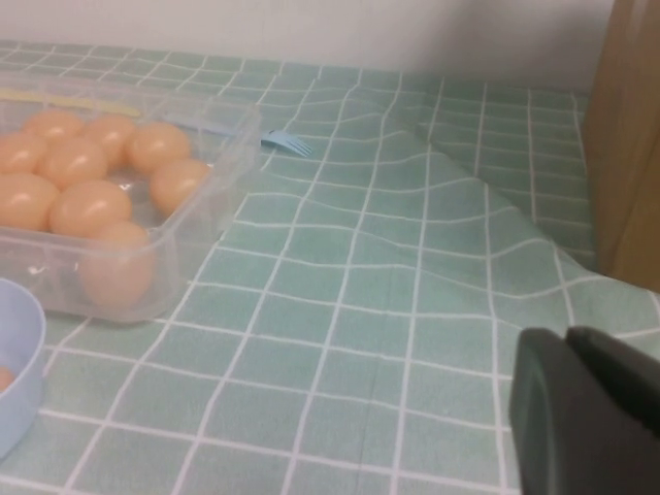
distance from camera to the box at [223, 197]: 41.5 centimeters
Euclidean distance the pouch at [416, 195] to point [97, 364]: No pouch visible
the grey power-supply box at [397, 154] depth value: No grey power-supply box visible
